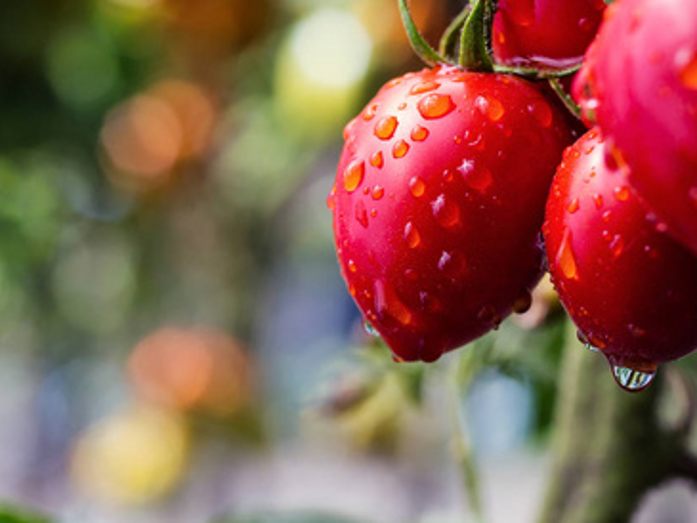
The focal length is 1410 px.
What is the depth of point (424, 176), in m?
0.276
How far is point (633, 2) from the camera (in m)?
0.226
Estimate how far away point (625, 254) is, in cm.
25.6
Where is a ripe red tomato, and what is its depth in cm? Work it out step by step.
Pixel: (443, 205)
Edge pixels: (401, 357), (482, 75)
Apparent size = √((482 - 401)² + (357 - 75)²) = 293 px
Physical size ≈ 5.8 cm
Distance = focal length × physical size / apparent size = 1410 × 5.8 / 293 = 27.9 cm
